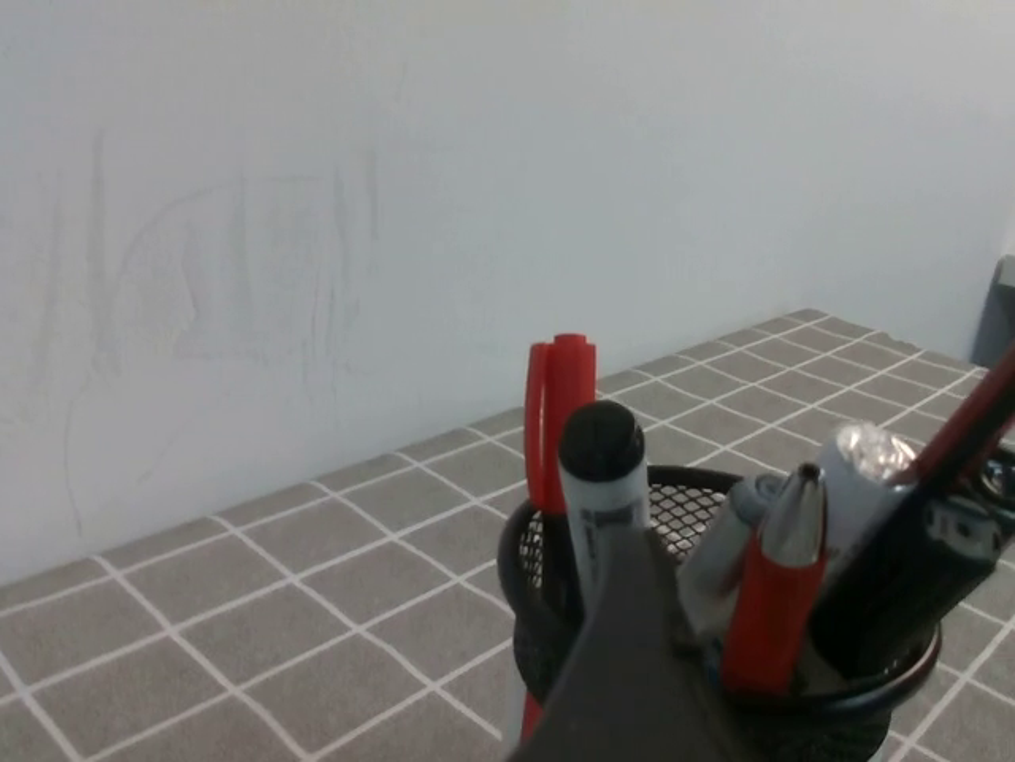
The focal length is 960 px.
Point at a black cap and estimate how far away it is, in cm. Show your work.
Location: (600, 440)
Opposite edges: (560, 441), (643, 441)
Apparent span = 643 - 560 = 83 px
Actual span ≈ 1.4 cm
Depth = focal length * actual span / apparent span = 960 * 1.4 / 83 = 16.2 cm
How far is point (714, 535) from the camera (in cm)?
16.3
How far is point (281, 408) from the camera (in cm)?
41.2
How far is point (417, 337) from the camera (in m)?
0.457
